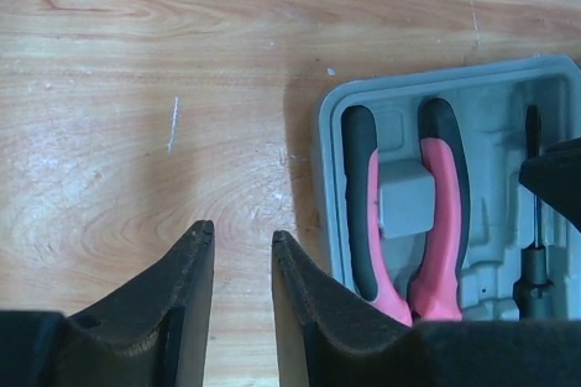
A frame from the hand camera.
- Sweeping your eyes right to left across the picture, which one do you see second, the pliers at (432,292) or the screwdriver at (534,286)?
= the pliers
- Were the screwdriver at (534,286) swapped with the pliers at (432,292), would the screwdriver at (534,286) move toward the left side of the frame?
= yes
